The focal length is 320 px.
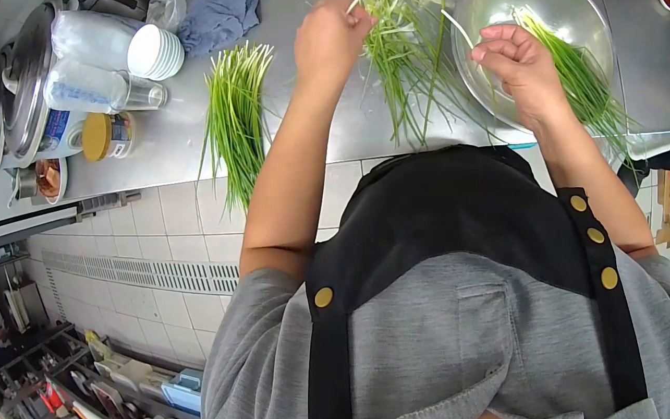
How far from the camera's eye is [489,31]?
0.30 metres

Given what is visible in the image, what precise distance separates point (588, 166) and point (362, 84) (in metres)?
0.42

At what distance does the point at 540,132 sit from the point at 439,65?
0.30 meters

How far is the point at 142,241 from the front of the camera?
1843mm

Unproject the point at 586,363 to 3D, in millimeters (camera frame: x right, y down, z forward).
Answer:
(137, 97, 127)

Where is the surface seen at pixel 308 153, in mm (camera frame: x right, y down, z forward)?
(-31, -61, 352)

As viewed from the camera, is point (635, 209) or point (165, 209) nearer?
point (635, 209)

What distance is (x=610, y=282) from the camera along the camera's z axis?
151mm

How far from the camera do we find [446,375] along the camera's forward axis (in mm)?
156

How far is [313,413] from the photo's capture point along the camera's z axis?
0.17 meters

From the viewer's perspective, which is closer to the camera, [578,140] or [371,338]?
[371,338]

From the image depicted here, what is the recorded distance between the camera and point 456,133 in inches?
21.43

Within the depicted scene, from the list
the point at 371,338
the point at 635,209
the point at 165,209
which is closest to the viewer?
the point at 371,338

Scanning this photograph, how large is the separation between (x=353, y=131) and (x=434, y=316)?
467 millimetres

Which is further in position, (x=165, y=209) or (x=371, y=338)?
(x=165, y=209)

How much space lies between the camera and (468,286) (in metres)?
0.19

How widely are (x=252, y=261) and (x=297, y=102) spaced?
0.19m

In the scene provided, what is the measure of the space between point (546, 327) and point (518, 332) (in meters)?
0.02

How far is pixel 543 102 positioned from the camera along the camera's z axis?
25.7 centimetres

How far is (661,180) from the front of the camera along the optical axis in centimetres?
103.6

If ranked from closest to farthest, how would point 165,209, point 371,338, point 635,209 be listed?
1. point 371,338
2. point 635,209
3. point 165,209

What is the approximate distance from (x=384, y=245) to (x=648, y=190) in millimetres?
1811

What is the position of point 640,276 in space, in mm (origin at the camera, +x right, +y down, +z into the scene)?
(223, 60, 155)
